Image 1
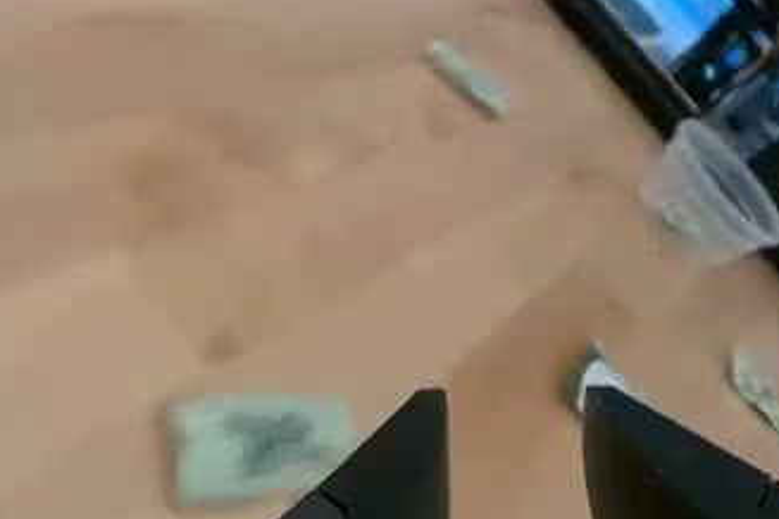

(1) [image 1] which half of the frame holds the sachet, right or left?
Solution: left
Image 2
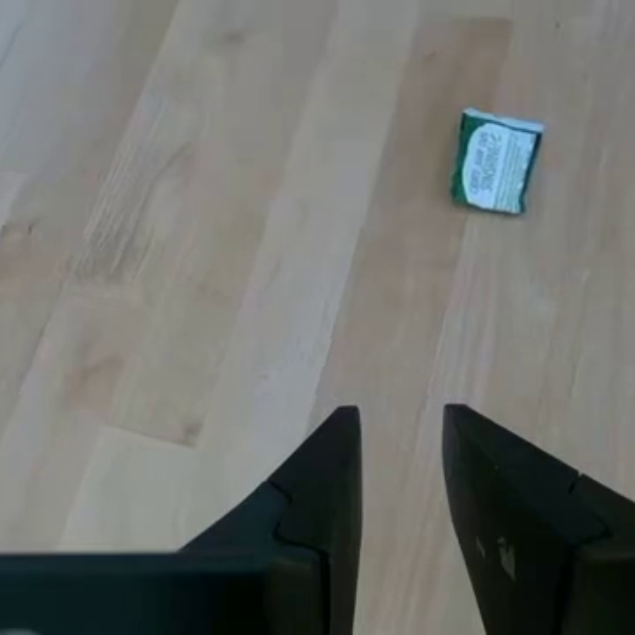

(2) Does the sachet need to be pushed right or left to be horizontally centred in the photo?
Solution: left
